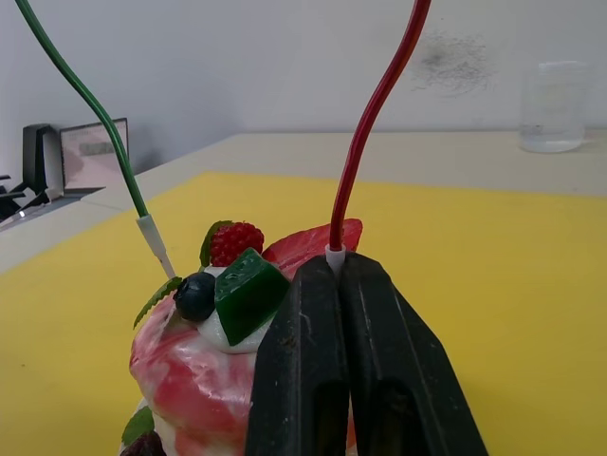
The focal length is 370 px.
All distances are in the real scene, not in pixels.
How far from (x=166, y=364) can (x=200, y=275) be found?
28 millimetres

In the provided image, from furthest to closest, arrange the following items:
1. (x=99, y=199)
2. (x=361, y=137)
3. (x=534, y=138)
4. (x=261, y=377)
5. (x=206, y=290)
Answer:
(x=99, y=199)
(x=534, y=138)
(x=206, y=290)
(x=361, y=137)
(x=261, y=377)

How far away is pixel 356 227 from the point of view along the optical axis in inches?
4.64

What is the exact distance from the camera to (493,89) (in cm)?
53.4

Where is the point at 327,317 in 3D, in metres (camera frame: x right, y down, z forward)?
(0.004, 0.017, 0.068)

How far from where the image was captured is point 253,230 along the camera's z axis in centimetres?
13.1

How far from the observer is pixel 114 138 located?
0.121 meters

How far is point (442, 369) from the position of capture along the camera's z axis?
0.061 m

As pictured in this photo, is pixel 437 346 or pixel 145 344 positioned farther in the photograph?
pixel 145 344

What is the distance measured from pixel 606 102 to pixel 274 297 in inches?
22.11

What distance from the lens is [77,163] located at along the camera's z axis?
44.59 inches

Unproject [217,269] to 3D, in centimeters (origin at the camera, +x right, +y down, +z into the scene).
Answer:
(-2.8, 1.4, 12.1)

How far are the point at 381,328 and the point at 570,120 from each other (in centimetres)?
48.7

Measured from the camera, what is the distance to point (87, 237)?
0.409 meters

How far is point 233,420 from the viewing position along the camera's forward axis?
9.5 centimetres

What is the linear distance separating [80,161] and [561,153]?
47.88 inches

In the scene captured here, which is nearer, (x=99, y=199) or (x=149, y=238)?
(x=149, y=238)

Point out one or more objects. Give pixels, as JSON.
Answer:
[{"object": "red candle", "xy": [370, 123]}]
